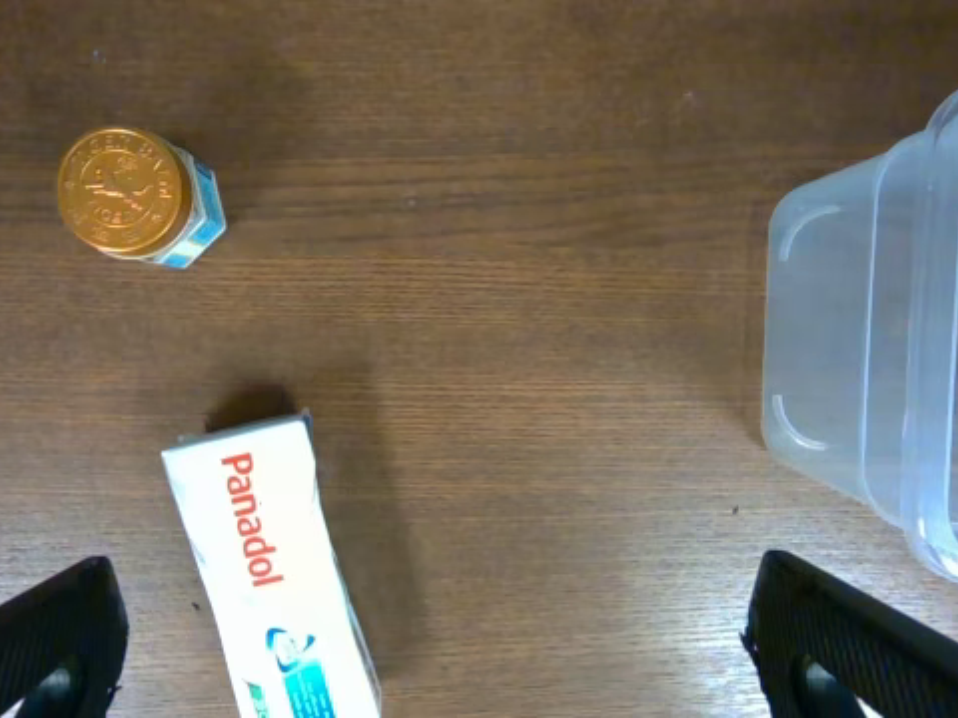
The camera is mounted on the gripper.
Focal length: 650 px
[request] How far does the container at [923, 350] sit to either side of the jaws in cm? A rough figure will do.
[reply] right 12 cm
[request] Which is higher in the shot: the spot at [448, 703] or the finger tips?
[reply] the finger tips
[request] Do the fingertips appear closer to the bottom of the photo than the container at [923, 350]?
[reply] yep
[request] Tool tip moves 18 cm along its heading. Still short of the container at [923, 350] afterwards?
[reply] nope
